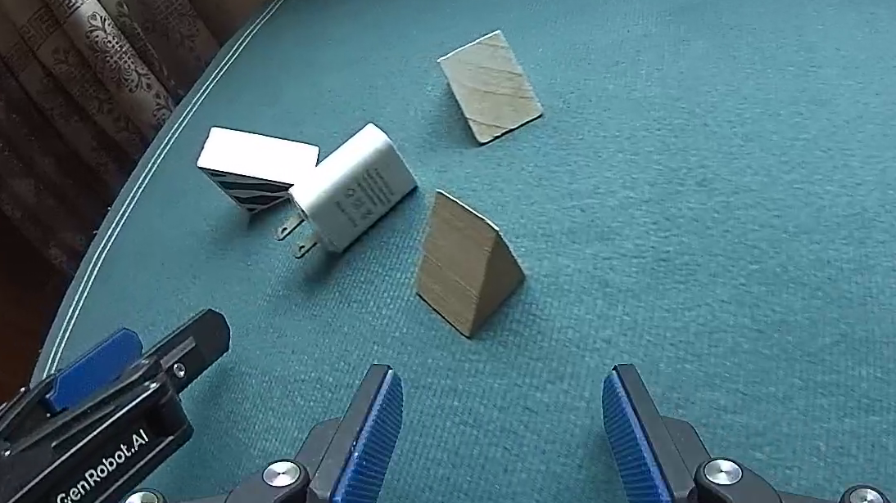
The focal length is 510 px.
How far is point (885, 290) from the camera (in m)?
0.12
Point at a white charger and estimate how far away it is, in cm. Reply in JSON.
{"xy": [364, 177], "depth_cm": 18.3}
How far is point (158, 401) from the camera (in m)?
0.11
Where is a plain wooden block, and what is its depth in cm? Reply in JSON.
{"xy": [468, 273], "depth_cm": 15.2}
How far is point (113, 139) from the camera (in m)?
0.61
